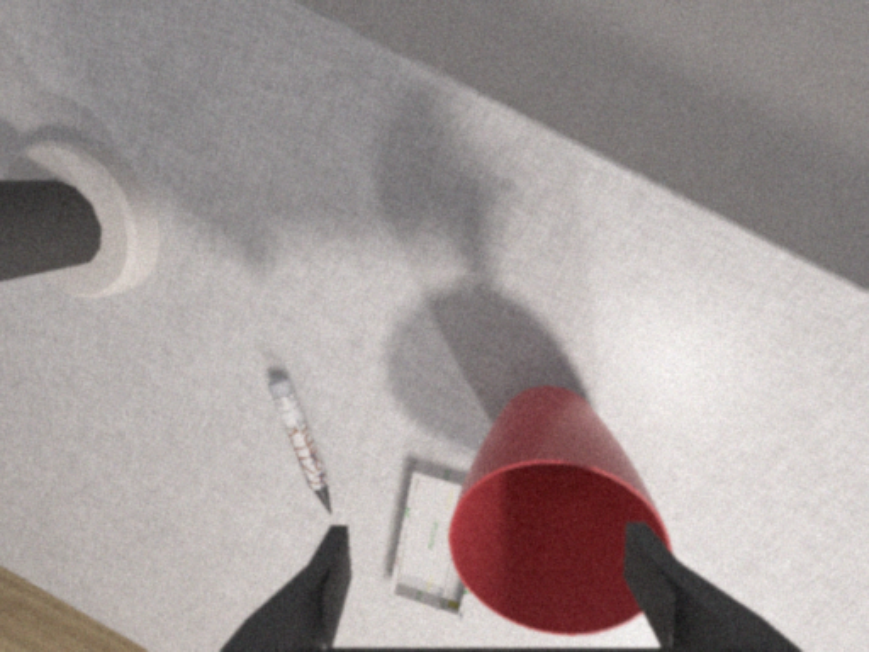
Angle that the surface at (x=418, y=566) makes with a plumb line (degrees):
90°
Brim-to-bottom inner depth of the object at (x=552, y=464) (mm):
90mm
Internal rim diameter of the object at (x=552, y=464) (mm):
82mm
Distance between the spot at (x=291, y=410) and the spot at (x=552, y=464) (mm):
161mm
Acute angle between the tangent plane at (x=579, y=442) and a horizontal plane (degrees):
85°
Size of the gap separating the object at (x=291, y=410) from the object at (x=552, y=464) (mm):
115mm
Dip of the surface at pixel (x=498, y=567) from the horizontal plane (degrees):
84°
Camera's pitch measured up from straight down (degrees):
22°
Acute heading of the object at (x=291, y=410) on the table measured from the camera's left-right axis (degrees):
74°
